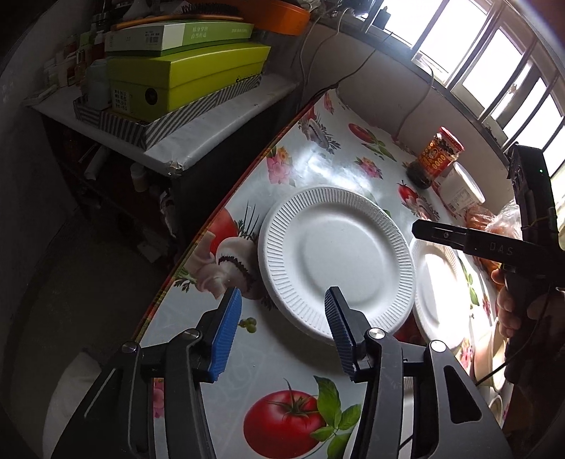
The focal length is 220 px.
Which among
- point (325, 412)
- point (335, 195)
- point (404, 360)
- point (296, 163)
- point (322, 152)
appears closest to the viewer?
point (404, 360)

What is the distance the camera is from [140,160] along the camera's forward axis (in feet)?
0.726

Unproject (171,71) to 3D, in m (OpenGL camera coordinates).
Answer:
(-0.123, 0.187, -0.168)

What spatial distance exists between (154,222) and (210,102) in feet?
1.069

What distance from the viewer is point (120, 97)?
200 mm

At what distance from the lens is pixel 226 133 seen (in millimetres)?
289

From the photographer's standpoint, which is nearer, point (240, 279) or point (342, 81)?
point (240, 279)

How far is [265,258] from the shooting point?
18.1cm

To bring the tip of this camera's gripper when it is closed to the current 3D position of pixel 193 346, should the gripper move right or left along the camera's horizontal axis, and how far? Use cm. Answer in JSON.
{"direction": "left", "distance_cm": 3.3}

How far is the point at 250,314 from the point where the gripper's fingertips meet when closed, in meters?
0.050

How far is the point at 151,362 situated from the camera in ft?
0.201

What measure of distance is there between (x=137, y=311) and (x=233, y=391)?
72.1cm

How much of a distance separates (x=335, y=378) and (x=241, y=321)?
96mm

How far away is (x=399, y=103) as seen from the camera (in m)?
0.446

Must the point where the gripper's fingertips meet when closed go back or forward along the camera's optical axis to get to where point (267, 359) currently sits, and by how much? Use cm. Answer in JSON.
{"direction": "forward", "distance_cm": 1.9}

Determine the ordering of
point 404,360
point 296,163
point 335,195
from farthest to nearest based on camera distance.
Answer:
point 296,163, point 335,195, point 404,360

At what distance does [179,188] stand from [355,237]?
0.248 m

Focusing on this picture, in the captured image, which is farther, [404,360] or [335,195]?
[335,195]

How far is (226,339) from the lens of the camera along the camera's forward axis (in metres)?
0.085

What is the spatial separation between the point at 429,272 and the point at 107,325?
3.101ft

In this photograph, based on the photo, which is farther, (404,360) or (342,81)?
(342,81)

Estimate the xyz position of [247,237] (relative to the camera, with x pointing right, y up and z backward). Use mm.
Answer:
(-30, -1, -196)

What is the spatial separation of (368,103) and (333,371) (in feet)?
1.993

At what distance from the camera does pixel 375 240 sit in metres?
0.238

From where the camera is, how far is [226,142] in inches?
12.78

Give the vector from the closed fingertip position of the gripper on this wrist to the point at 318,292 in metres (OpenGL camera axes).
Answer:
(0.034, -0.016, -0.062)

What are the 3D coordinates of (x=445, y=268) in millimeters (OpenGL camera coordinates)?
(258, -49, -265)
